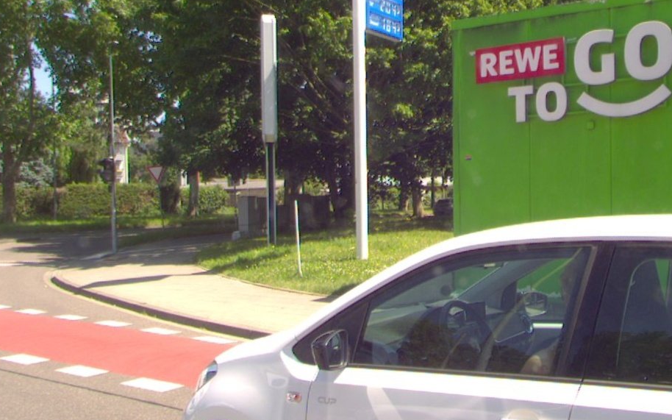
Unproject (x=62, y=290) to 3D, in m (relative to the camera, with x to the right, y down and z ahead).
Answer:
(-5.05, 1.45, 14.19)

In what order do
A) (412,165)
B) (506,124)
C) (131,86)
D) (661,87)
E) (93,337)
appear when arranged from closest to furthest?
(661,87), (93,337), (506,124), (412,165), (131,86)

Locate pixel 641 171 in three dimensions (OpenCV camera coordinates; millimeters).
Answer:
(3772, -464, 8545)

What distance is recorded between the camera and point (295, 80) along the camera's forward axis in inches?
1040

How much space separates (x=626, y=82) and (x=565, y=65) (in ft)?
2.66

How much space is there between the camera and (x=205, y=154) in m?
22.5

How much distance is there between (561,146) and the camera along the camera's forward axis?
9.17m

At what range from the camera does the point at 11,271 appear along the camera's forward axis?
18621mm

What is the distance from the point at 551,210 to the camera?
9284 millimetres

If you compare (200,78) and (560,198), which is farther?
(200,78)

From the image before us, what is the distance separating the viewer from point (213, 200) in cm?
7070

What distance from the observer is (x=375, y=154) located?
17635 mm

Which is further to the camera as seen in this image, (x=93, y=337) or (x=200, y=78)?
(x=200, y=78)

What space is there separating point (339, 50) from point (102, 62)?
37589 mm

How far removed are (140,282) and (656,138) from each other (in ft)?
31.4

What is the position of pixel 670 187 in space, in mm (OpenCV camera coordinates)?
(4040, -265, 8313)

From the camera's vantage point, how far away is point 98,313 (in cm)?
1086

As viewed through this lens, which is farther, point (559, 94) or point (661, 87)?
point (559, 94)

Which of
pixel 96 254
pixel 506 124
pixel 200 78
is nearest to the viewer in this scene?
pixel 506 124

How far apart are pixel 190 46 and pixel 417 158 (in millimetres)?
12207

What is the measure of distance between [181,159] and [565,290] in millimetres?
20697

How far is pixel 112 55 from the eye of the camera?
5194 cm

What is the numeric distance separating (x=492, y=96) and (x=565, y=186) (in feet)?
5.21
